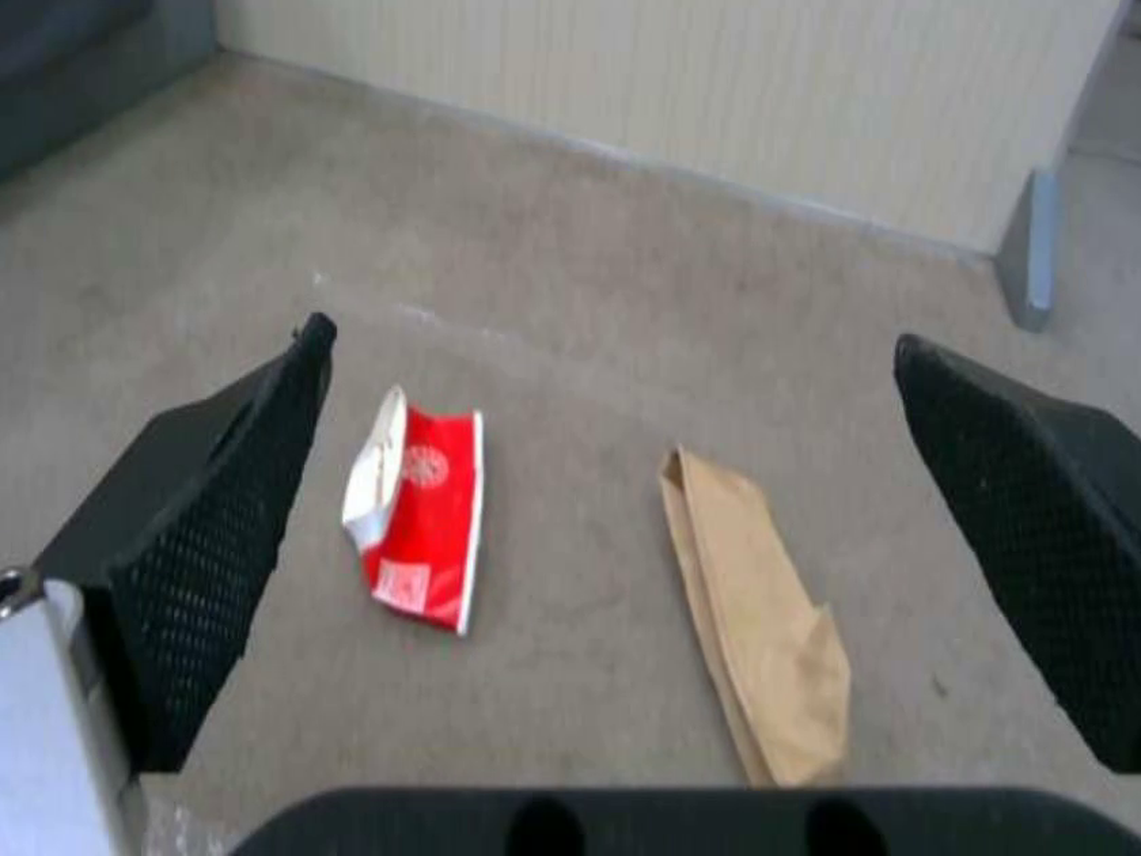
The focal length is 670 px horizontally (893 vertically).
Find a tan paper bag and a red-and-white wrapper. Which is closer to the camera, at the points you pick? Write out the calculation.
Tan paper bag: at (754, 618), depth ≈ 44.7 cm
Red-and-white wrapper: at (416, 511), depth ≈ 50.1 cm
Compare the depths: 44.7 < 50.1
Closer to the camera: tan paper bag
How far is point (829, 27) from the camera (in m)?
0.887
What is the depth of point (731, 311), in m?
0.781
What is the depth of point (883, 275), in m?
0.892
